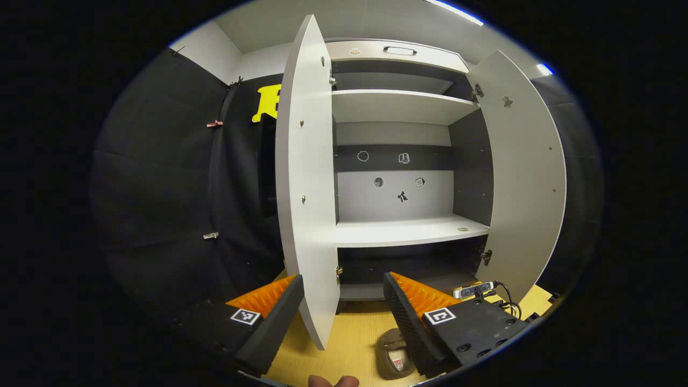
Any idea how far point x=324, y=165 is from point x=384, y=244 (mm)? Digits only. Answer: 259
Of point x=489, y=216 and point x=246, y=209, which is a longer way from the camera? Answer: point x=246, y=209
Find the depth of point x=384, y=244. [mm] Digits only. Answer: 401
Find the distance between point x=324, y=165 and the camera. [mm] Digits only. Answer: 305
